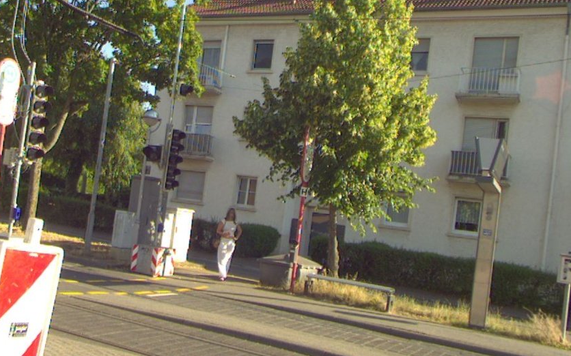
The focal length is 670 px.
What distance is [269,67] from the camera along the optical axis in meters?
29.6

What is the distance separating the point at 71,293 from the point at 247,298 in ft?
13.7

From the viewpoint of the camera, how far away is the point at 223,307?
39.4 feet

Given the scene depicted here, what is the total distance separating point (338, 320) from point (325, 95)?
15.2 ft

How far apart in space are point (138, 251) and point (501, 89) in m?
16.1

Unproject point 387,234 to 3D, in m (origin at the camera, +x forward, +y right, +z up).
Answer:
(26.88, 3.81, -2.14)

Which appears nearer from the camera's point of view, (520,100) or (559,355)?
(559,355)

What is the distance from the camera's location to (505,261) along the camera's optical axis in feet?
83.1

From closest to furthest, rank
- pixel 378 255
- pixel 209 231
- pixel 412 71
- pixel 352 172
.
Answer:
1. pixel 352 172
2. pixel 412 71
3. pixel 378 255
4. pixel 209 231

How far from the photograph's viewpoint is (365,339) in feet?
35.9

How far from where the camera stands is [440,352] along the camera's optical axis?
10.9 metres

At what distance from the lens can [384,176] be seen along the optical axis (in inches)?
643

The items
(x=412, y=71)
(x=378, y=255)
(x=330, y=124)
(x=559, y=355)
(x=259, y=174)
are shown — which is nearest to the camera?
(x=559, y=355)

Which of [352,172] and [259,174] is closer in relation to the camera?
[352,172]

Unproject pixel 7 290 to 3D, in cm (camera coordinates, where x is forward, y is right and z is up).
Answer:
(969, -421, -165)

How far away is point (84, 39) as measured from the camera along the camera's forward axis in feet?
63.7

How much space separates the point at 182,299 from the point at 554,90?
18.0m

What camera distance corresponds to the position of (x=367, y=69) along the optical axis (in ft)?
46.6

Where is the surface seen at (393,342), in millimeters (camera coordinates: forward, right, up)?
(11363, 1724, -2591)

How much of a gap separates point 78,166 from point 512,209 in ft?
81.1

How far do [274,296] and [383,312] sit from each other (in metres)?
2.25

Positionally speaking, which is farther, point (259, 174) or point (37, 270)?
point (259, 174)

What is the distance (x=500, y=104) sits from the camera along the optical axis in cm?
2598
